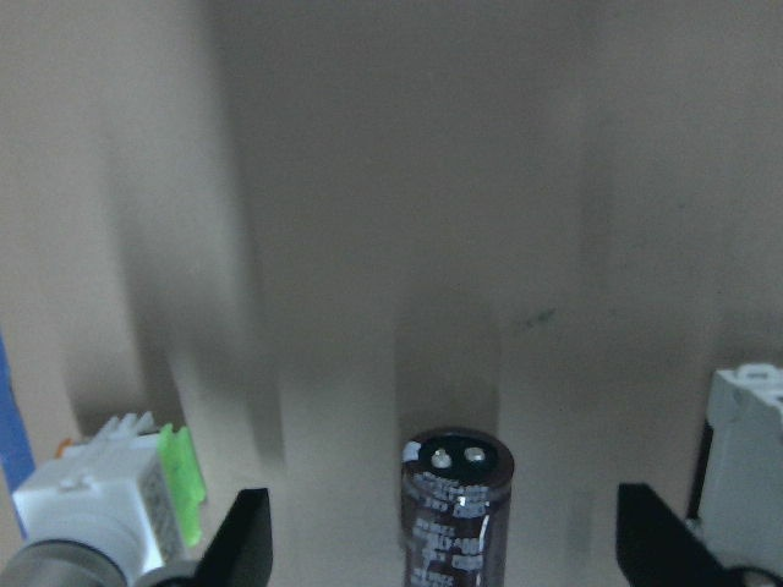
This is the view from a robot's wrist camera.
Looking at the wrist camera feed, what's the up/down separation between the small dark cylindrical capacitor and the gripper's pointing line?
12mm up.

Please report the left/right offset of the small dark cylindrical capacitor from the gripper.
5mm right.

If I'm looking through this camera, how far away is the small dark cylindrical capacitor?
152mm.

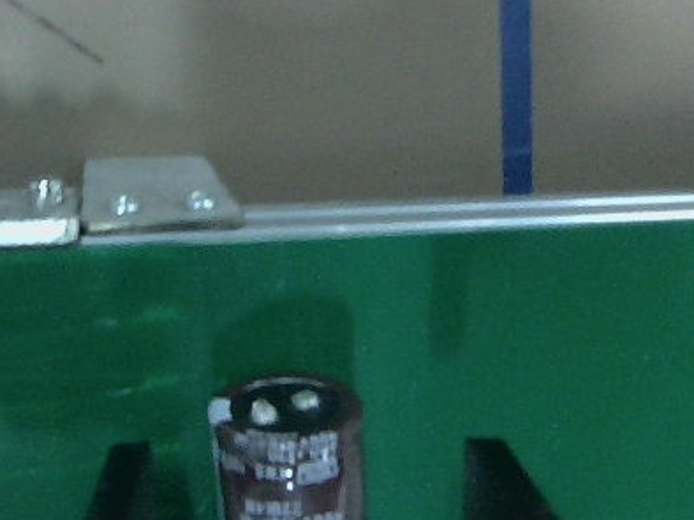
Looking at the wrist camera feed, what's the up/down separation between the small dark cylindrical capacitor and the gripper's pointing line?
11mm up.

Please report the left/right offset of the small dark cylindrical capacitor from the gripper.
3mm left.

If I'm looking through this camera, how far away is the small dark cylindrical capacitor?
158mm.

